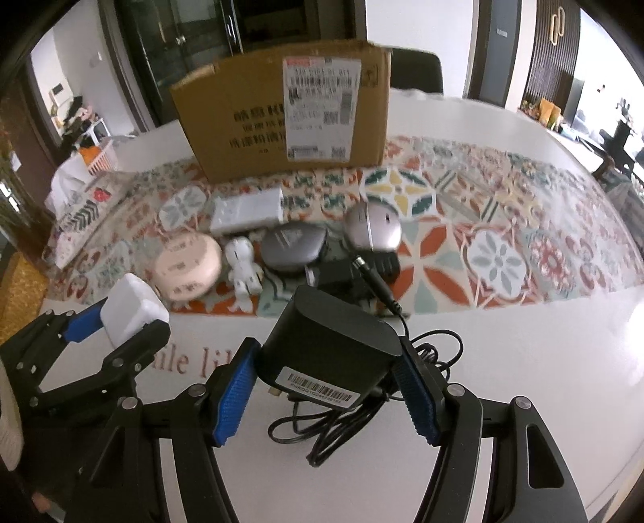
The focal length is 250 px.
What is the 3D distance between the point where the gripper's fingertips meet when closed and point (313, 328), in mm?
41

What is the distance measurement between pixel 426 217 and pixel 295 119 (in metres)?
0.17

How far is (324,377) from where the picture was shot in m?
0.10

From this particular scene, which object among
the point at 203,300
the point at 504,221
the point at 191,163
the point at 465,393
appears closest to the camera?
the point at 465,393

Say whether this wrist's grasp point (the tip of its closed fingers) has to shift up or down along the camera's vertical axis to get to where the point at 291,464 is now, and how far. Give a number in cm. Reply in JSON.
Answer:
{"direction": "down", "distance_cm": 9.4}

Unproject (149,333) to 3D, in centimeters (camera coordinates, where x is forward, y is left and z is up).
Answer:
(11.7, 10.4, -3.3)

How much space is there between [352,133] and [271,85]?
0.11m

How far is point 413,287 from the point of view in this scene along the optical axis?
7.83 inches

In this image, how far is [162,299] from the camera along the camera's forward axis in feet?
0.69

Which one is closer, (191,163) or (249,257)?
(249,257)

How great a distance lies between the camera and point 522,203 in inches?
9.73

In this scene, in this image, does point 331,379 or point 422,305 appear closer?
point 331,379

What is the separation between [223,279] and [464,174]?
32.3 cm

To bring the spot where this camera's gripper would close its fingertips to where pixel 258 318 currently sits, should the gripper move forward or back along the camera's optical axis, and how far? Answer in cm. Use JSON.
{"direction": "forward", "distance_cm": 6.6}

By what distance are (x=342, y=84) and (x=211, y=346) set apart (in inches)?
10.79

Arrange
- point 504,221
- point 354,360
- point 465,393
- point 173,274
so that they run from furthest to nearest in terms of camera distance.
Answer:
point 504,221 → point 173,274 → point 354,360 → point 465,393

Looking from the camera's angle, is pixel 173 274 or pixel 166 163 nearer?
pixel 173 274

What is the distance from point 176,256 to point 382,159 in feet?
0.84

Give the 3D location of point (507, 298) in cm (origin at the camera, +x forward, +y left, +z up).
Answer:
(18.4, -16.9, -2.0)

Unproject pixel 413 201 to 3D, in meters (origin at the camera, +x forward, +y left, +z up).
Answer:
(0.252, -0.097, 0.083)

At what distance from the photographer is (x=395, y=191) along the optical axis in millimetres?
263

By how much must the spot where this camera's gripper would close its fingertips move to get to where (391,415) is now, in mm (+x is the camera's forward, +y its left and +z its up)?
(20, -45, -60)

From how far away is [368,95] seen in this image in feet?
0.67

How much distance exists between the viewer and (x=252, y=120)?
0.22m

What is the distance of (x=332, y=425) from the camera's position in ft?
0.36

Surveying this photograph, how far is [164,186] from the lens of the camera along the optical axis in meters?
0.32

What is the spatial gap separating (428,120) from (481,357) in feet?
1.39
